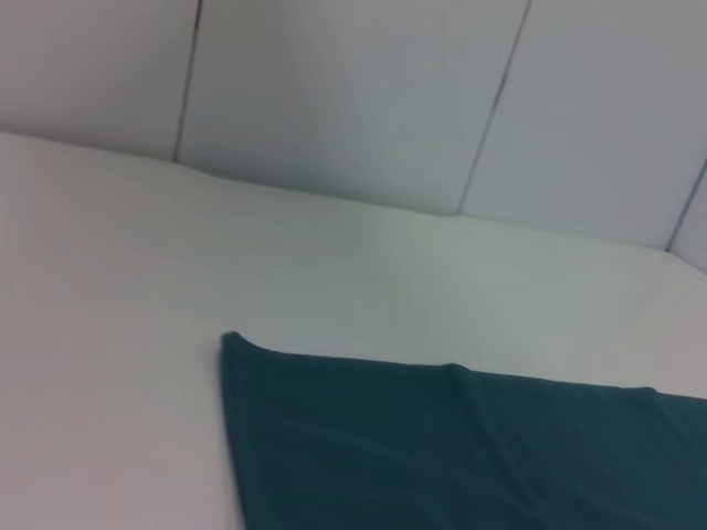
Q: Tell me the distance from the camera to the pale wall @ (354, 99).
(a) 85 cm (b) 46 cm
A: (a)
Q: Depth reading at the spot at pixel (498, 159)?
(a) 282 cm (b) 490 cm (c) 163 cm (d) 94 cm
A: (d)
Q: How far away does the spot at pixel (667, 125) sit from the point where this was shot?
(a) 241 cm (b) 155 cm (c) 99 cm (d) 64 cm
A: (c)
Q: What's the distance to the spot at pixel (350, 25) from the camera position?
(a) 280 cm (b) 150 cm (c) 81 cm (d) 521 cm
A: (c)
Q: Say how far the spot at pixel (498, 159) is from the pale wall @ (354, 99).
(a) 39 cm (b) 23 cm (c) 8 cm (d) 14 cm
A: (b)
Q: How far away does the spot at pixel (465, 269) sit from the point where this was shot?
(a) 44 cm (b) 76 cm
A: (b)
Q: How far back from the lens is the spot at pixel (211, 125)?
(a) 129 cm (b) 205 cm (c) 81 cm
A: (c)
